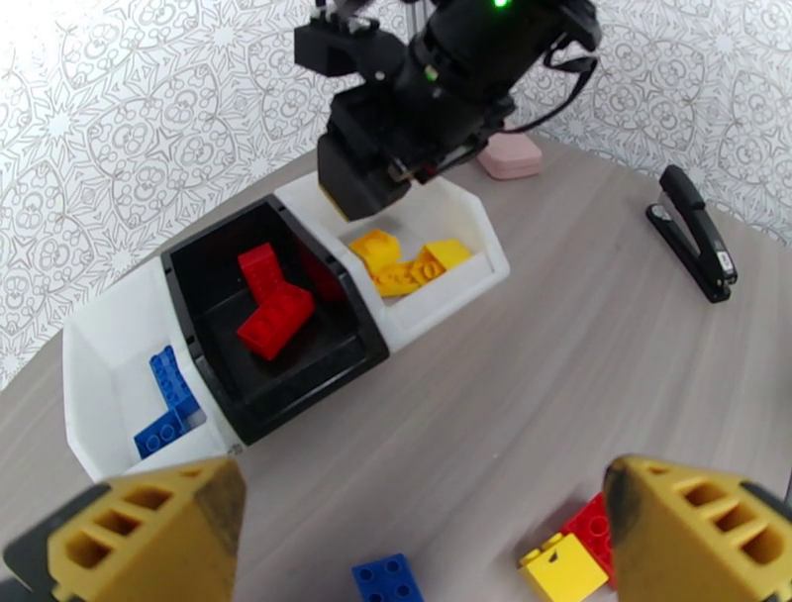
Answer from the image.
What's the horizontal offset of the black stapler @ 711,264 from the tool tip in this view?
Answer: Something like 281 millimeters to the right.
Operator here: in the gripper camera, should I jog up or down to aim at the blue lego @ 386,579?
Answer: The answer is down.
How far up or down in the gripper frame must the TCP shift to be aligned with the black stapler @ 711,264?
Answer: You'd move 41 millimeters down.
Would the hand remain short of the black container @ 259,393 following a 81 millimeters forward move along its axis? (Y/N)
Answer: Y
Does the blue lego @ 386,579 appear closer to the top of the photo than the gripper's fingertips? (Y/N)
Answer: N.
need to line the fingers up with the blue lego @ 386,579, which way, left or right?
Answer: I'm going with left.
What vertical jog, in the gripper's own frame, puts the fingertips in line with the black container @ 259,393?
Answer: Move 89 millimeters down.
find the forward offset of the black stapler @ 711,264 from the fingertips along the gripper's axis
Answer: 230 millimeters or so.
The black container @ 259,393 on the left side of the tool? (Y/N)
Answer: Y
